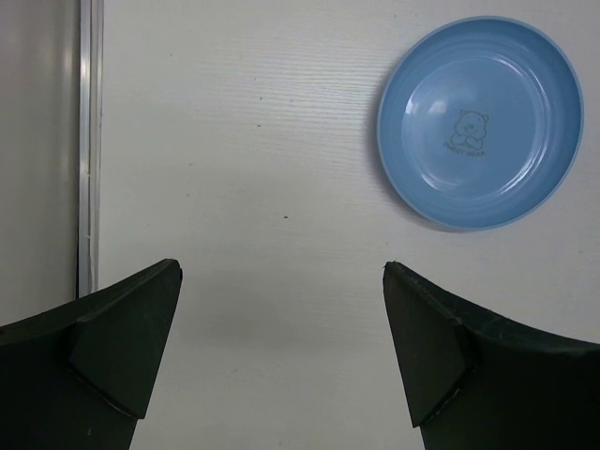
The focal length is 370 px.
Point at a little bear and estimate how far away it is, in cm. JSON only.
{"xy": [470, 135], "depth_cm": 37.0}
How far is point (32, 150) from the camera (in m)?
0.37
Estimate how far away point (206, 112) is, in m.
0.37
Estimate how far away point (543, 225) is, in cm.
38.9
